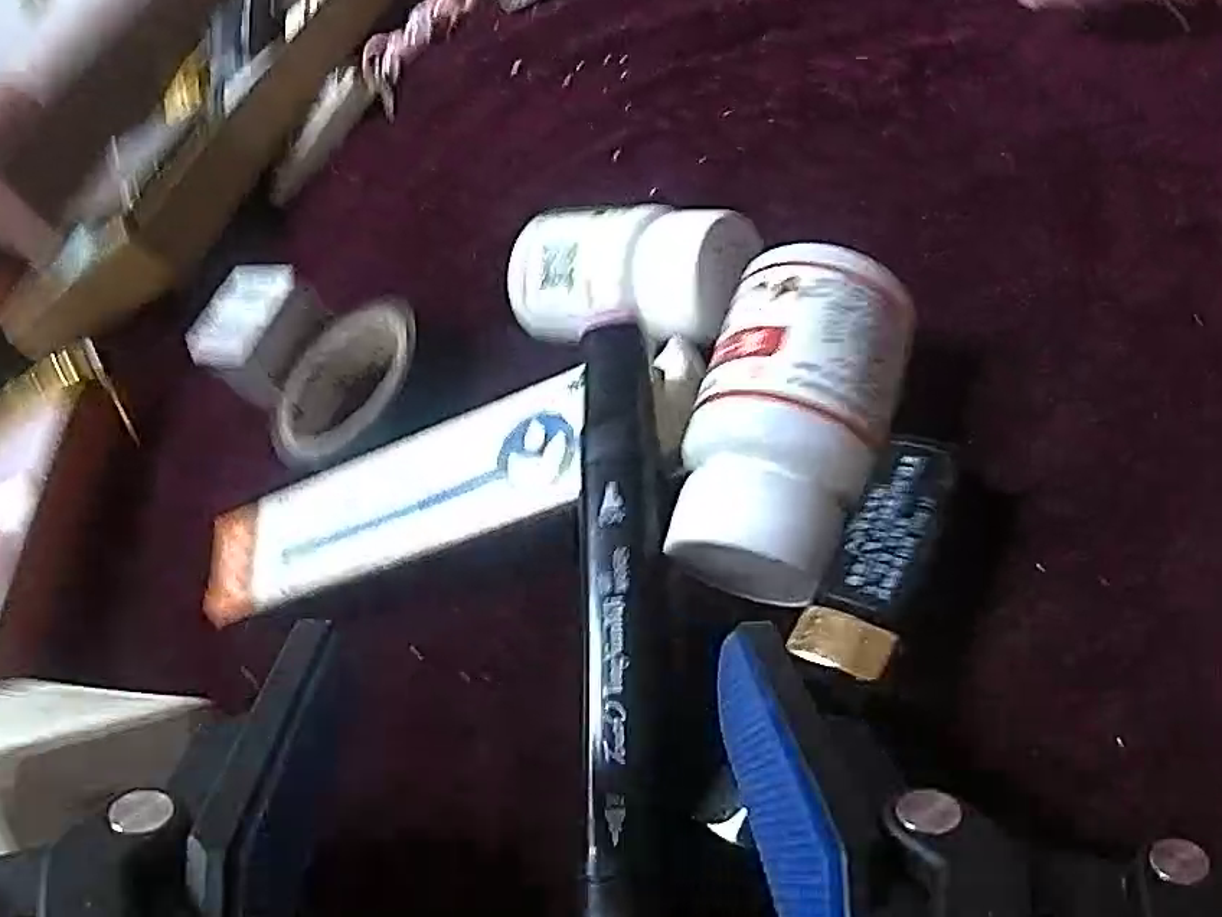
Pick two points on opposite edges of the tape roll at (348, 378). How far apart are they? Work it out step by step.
True size: about 5.8 cm
Edge pixels: (279, 458), (409, 307)
Apparent size = sqrt((409 - 279)^2 + (458 - 307)^2) = 199 px
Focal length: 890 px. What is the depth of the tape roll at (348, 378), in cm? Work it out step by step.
Distance from the camera = focal length * true size / apparent size = 890 * 5.8 / 199 = 25.9 cm
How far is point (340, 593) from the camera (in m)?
0.229
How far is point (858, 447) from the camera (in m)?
0.140
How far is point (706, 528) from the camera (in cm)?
14.1
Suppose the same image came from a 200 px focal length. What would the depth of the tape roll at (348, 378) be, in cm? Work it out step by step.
Distance from the camera = focal length * true size / apparent size = 200 * 5.8 / 199 = 5.8 cm
